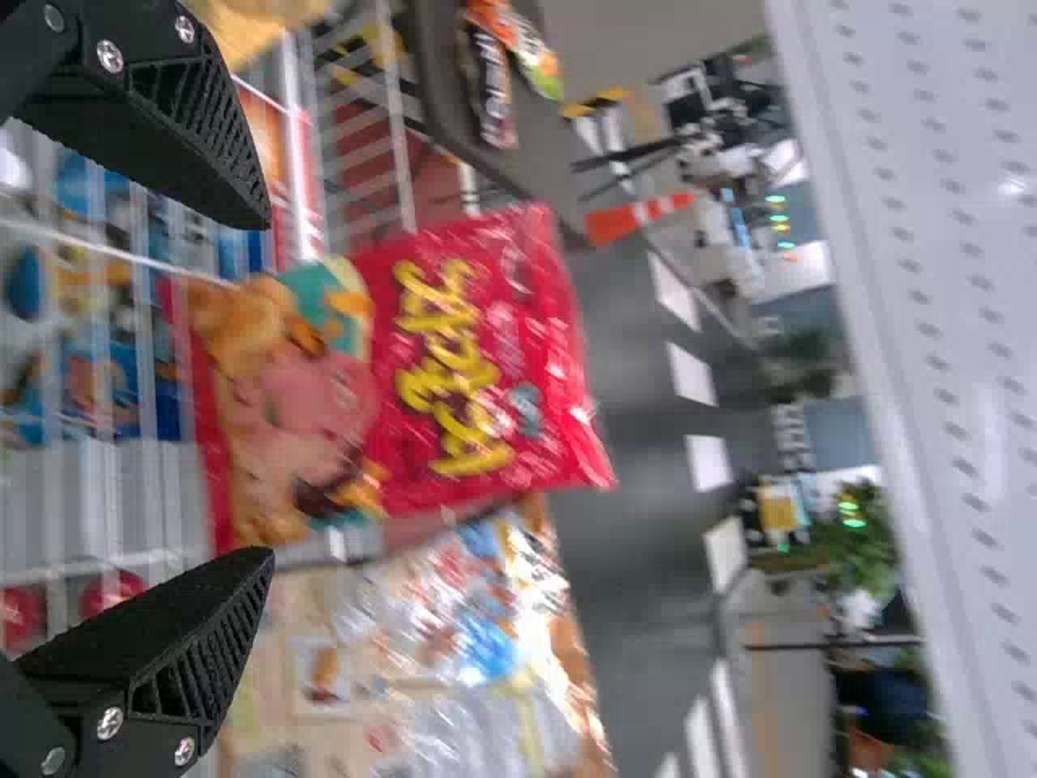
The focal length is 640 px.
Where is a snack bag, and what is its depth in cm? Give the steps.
Position in the image: (394, 384)
Edges: (197, 431), (582, 343)
Apparent size = √((582 − 197)² + (431 − 343)²) = 395 px
True size ≈ 23.1 cm
Depth = focal length × true size ÷ apparent size = 640 × 23.1 ÷ 395 = 37.4 cm
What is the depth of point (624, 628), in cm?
361.8
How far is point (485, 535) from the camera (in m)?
0.355
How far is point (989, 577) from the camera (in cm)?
27.4
